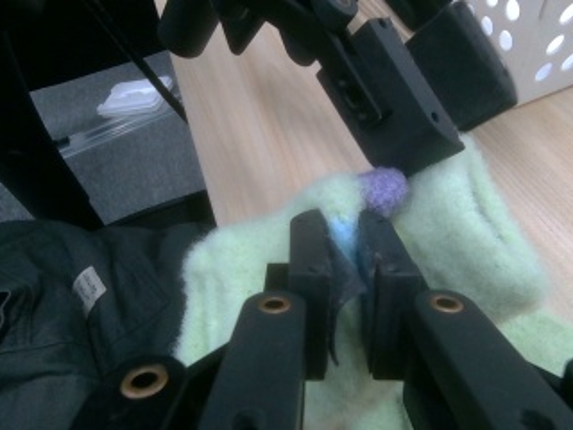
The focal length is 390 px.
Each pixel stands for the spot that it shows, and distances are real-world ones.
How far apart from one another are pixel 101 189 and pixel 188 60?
37.90 inches

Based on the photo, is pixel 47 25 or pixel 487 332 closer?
pixel 487 332

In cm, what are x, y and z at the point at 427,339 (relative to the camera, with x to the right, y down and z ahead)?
(2.2, 2.0, 6.1)

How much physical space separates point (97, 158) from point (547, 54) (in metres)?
1.26

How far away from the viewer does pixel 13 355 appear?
8.58 inches

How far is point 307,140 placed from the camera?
0.23 metres

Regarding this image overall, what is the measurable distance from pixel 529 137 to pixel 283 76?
0.507 ft

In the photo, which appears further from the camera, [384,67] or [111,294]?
[111,294]

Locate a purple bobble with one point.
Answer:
(385,190)

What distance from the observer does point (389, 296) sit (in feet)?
0.24

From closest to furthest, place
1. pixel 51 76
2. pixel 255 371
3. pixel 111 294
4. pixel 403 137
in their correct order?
1. pixel 255 371
2. pixel 403 137
3. pixel 111 294
4. pixel 51 76

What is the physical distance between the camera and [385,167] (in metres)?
0.09

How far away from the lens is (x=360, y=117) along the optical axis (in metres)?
0.10

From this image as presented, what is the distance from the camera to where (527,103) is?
207 mm

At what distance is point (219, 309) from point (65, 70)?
148.0 cm

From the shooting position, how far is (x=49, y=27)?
1.20 metres

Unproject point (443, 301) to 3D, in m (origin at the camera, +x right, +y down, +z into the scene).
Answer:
(0.028, 0.016, 0.069)

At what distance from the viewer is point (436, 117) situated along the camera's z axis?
0.316 feet
